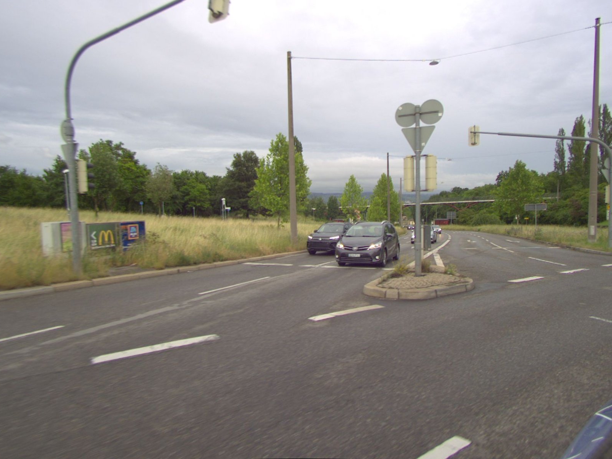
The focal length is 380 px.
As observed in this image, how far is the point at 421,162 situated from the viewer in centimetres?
966

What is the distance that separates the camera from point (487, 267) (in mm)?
12106

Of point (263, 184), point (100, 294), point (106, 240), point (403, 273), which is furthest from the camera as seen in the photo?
point (263, 184)

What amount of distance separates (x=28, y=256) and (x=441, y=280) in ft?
31.3

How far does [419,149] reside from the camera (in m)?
9.57

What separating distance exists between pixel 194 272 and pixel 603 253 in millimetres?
17458

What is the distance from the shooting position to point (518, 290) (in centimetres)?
845

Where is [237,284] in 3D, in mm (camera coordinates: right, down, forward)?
(-1713, 1308, 9448)

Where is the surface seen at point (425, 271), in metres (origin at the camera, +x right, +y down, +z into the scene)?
(3.18, 1.07, 10.15)

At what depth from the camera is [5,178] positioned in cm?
5367

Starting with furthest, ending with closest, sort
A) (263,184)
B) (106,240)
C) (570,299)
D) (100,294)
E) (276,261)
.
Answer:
1. (263,184)
2. (276,261)
3. (106,240)
4. (100,294)
5. (570,299)

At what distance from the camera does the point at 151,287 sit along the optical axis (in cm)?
910

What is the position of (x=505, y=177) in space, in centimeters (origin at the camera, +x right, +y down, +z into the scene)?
(3070, -774, 5877)

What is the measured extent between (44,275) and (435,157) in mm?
9903

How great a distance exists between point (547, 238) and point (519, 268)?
741 inches

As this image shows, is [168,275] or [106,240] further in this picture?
[106,240]

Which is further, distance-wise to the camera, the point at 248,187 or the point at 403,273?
the point at 248,187

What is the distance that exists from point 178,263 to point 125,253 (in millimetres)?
2199

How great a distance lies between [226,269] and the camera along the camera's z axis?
12.7 meters

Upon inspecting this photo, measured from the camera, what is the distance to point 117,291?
8.52 metres

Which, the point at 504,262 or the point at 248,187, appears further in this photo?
the point at 248,187

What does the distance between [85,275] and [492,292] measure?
981cm

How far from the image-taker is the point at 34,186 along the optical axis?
5592 cm
